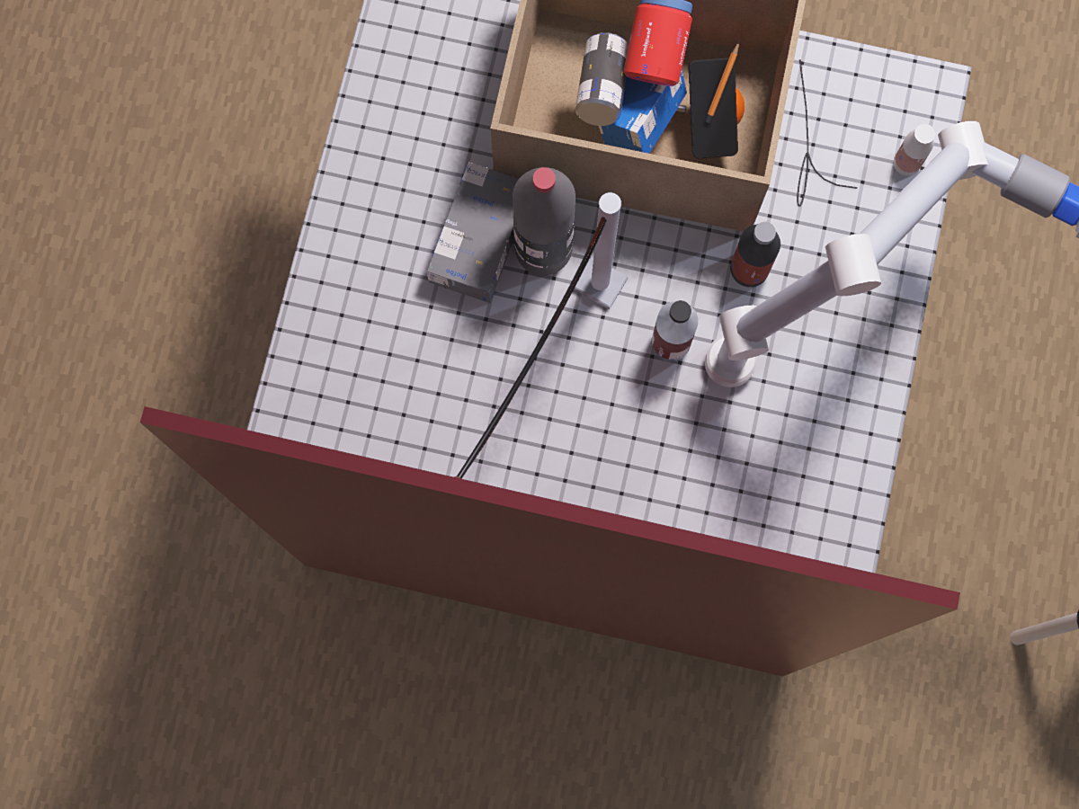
[request] How much is the distance from the pencil at (722, 84) to the bottle at (755, 254)? (in m)
[reply] 0.27
[request] What distance is the bottle at (755, 254) from the camera at? (in m)
[reply] 2.45
[request] Say the depth of the box at (476, 235). (in m)
[reply] 2.53
[request] From where this photo was taken, how far away is the pencil at (722, 84)? (in m)
[reply] 2.51
